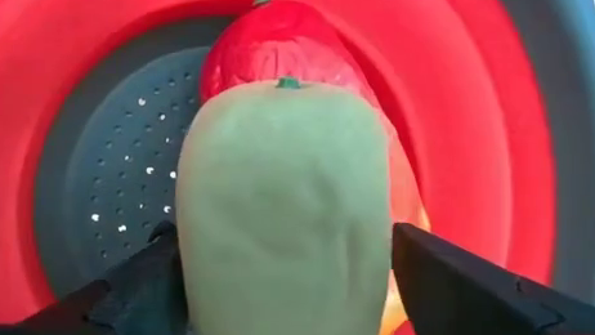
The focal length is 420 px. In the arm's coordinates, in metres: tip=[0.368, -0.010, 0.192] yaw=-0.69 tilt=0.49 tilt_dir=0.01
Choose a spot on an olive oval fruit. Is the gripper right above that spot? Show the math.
Olive oval fruit: at (281, 232)
Spot straight below the gripper: (291, 237)
Error right in the image: about -0.013 m
Error up in the image: about 0.006 m
Image right, in the arm's axes = (cos(yaw), sin(yaw)) = (cos(-0.69), sin(-0.69)) = (0.771, -0.637)
Image up, in the arm's axes = (-sin(yaw), cos(yaw)) = (0.637, 0.771)
Move = error right * image right + error up * image up = -0.013 * (0.771, -0.637) + 0.006 * (0.637, 0.771) = (-0.006, 0.013) m
Goal = tip + move = (0.368, -0.010) + (-0.006, 0.013) = (0.362, 0.003) m
Length of the move = sqrt((-0.006)^2 + 0.013^2) = 0.014 m
Lined up (within 0.02 m)? 0.014 < 0.02, so yes
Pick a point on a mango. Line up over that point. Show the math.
Mango: at (281, 39)
Spot straight below the gripper: (291, 237)
Error right in the image: about 0.004 m
Error up in the image: about 0.055 m
Image right, in the arm's axes = (cos(yaw), sin(yaw)) = (cos(-0.69), sin(-0.69)) = (0.771, -0.637)
Image up, in the arm's axes = (-sin(yaw), cos(yaw)) = (0.637, 0.771)
Move = error right * image right + error up * image up = 0.004 * (0.771, -0.637) + 0.055 * (0.637, 0.771) = (0.038, 0.040) m
Goal = tip + move = (0.368, -0.010) + (0.038, 0.040) = (0.406, 0.030) m
Length of the move = sqrt(0.038^2 + 0.040^2) = 0.055 m
Lined up already (within 0.02 m)? 0.055 >= 0.02, so no
